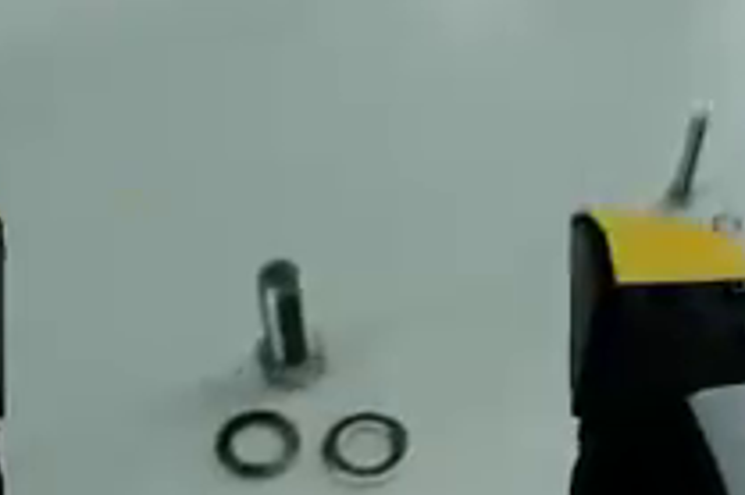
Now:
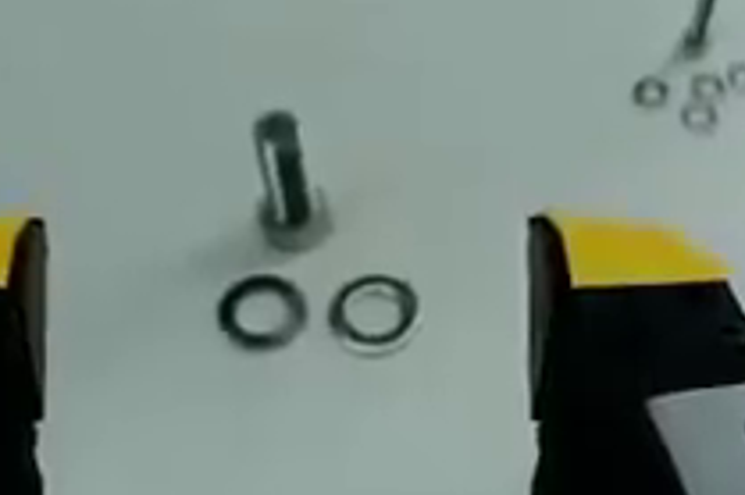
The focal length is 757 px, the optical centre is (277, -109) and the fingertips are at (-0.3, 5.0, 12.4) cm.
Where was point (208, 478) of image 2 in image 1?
out of view
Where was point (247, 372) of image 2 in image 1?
out of view
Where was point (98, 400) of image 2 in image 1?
out of view
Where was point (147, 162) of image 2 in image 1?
[150, 301]
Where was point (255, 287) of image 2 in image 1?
[251, 422]
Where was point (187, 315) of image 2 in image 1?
[184, 447]
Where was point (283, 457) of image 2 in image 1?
out of view
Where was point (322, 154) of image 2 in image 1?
[318, 298]
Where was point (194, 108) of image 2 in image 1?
[194, 253]
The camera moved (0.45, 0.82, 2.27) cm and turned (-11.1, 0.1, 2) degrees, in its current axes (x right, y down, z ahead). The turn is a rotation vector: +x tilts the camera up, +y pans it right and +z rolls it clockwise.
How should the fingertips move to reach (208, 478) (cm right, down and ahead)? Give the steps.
Same point in image 1: out of view, so can't triangulate
Depth by eye ≈ 20.9 cm
Right of the camera ≈ -2.5 cm
Down from the camera ≈ 21.0 cm
Offset = (right, down, depth) - fingertips = (-2.5, 21.0, 20.9) - (-0.3, 5.0, 12.4) = (-2.2, 16.0, 8.5) cm
Is that point where the fingertips would close? no
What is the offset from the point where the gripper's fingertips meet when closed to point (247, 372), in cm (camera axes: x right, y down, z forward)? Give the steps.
Same point in image 1: out of view, so can't triangulate
Depth by eye ≈ 24.7 cm
Right of the camera ≈ -1.2 cm
Down from the camera ≈ 18.4 cm
Offset = (right, down, depth) - fingertips = (-1.2, 18.4, 24.7) - (-0.3, 5.0, 12.4) = (-0.9, 13.4, 12.3) cm
Is that point where the fingertips would close? no
